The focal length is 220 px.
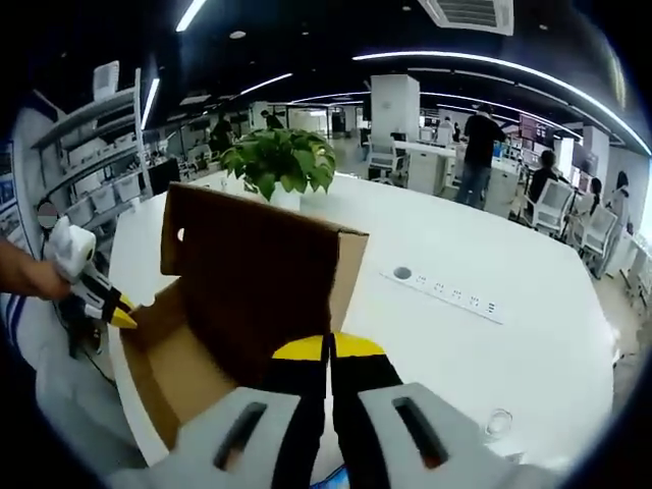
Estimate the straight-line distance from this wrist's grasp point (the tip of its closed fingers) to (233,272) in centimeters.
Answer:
14.6

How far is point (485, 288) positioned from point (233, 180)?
137.5 centimetres

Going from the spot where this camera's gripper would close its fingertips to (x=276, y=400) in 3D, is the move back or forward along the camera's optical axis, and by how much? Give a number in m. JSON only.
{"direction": "back", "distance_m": 0.075}

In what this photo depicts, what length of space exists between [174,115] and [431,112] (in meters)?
7.454

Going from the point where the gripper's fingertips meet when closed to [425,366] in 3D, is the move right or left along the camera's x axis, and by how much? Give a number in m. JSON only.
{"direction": "right", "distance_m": 0.134}

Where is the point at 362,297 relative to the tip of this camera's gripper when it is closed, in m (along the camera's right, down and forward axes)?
(0.055, 0.052, 0.260)

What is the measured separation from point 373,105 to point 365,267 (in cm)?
557.6

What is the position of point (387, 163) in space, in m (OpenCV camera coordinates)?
(0.938, -1.193, 3.072)

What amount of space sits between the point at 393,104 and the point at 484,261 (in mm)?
5310

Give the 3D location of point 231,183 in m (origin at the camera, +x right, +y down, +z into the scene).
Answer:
(-0.571, -0.343, 1.172)

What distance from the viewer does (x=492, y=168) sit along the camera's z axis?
200.6 centimetres

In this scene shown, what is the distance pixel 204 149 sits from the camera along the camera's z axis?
15.859 feet

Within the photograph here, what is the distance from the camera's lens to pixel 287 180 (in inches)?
22.80

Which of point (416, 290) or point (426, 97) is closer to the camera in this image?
point (416, 290)

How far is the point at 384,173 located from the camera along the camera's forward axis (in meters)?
3.266

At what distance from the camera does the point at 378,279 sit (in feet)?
1.410

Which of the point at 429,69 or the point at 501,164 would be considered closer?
the point at 501,164

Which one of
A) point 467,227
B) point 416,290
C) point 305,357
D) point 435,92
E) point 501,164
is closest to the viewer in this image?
point 305,357

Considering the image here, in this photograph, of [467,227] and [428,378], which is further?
[467,227]

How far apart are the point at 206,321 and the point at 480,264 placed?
0.602 meters

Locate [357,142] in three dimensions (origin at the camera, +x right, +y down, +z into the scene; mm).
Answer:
(784, -2557, 5113)

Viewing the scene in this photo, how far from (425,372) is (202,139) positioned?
687.3cm

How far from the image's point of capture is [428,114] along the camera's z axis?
4.970 m

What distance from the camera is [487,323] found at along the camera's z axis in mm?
294

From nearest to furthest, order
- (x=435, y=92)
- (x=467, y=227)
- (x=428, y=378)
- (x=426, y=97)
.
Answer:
(x=428, y=378)
(x=467, y=227)
(x=435, y=92)
(x=426, y=97)

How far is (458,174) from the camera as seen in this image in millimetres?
2197

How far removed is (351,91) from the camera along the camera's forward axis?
4.899 meters
